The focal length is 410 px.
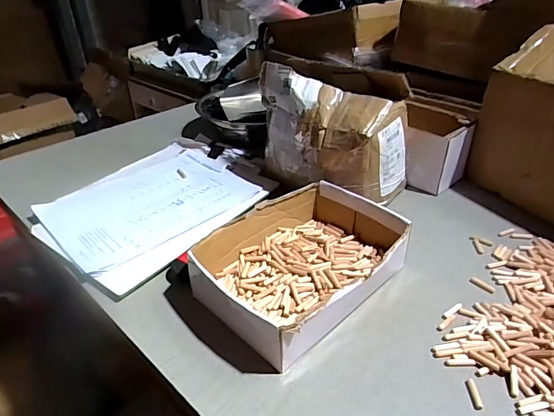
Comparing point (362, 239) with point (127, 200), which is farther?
point (127, 200)

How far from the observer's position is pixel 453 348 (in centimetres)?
42.1

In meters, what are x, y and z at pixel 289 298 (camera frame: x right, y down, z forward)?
(0.015, 0.105, 0.473)

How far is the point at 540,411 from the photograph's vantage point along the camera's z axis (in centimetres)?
36.4

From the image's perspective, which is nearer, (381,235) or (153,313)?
(153,313)

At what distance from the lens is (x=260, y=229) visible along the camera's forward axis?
0.56 metres

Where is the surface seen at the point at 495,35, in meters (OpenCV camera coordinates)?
(0.404, -0.320, 0.755)

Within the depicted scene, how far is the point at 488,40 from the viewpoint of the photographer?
76.2 centimetres

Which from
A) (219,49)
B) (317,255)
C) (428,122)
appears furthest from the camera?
(219,49)

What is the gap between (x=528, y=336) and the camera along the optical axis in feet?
1.36

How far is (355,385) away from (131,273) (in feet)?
0.97

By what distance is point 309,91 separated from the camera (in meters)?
0.60

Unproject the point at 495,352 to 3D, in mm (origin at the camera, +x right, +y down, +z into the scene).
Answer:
(222, 147, 414)

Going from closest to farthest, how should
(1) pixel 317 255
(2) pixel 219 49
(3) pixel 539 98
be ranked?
(1) pixel 317 255, (3) pixel 539 98, (2) pixel 219 49

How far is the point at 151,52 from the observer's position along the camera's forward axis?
5.048ft

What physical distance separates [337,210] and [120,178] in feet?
1.29

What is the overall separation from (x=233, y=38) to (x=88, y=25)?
4.866 feet

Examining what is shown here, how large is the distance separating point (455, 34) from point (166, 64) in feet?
3.23

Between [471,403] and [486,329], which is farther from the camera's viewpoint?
[486,329]

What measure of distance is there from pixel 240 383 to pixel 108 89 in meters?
2.54

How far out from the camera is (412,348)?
431 mm

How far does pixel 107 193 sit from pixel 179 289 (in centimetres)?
27.6

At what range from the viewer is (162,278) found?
0.52 metres
